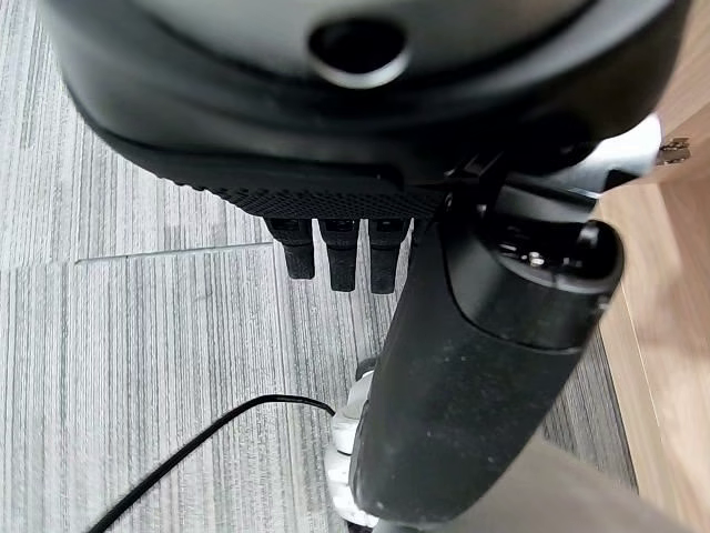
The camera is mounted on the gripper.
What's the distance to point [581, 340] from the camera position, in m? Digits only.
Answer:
0.064
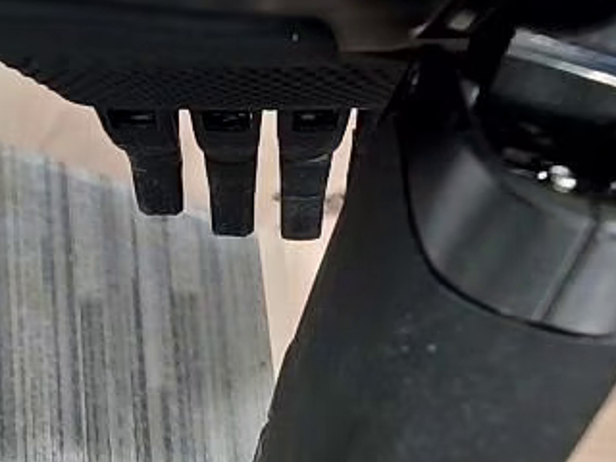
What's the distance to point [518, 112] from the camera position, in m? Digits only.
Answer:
0.060
